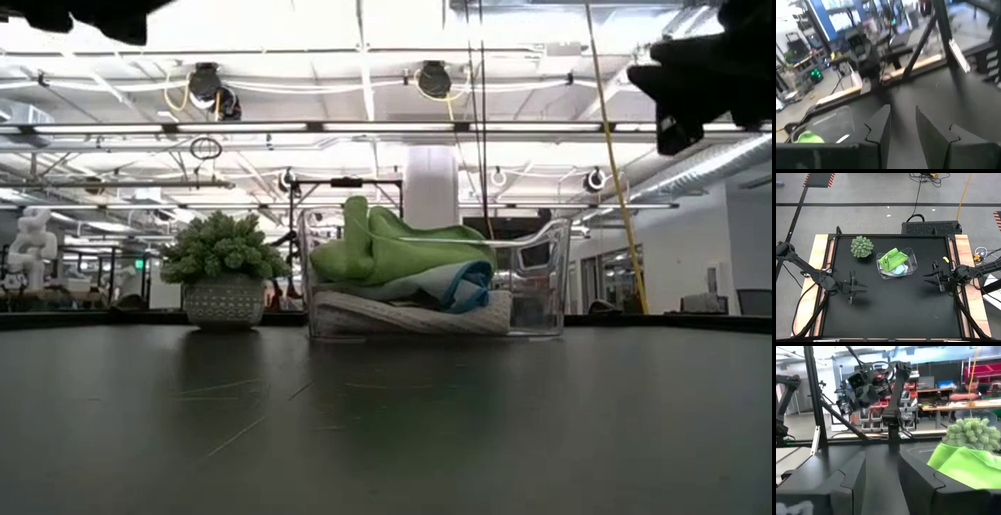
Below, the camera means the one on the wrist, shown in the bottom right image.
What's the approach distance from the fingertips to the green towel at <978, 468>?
0.13 m
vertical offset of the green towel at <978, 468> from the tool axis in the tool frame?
0.10 m down
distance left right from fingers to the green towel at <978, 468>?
0.19 m right
